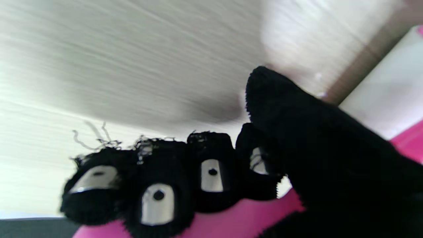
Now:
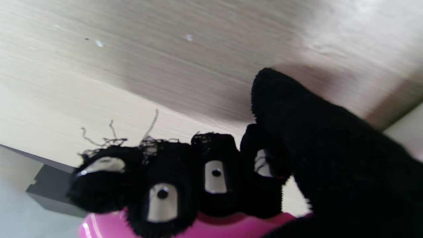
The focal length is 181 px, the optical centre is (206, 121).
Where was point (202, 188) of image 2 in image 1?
on the gripper
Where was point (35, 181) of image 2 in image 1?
out of view
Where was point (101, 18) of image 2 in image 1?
out of view
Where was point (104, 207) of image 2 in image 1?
on the gripper
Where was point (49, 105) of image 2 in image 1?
out of view
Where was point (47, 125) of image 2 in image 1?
out of view
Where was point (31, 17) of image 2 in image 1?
out of view
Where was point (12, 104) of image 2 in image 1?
out of view
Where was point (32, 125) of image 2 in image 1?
out of view
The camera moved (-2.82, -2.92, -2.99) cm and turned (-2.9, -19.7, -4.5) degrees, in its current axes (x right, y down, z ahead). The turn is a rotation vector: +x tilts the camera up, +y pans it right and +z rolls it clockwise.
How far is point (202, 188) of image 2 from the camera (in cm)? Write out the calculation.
In image 1: it moves with the camera, so can't triangulate
Depth by eye ≈ 7.2 cm
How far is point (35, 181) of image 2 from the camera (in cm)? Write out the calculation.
In image 1: out of view, so can't triangulate
Depth by eye ≈ 39.7 cm
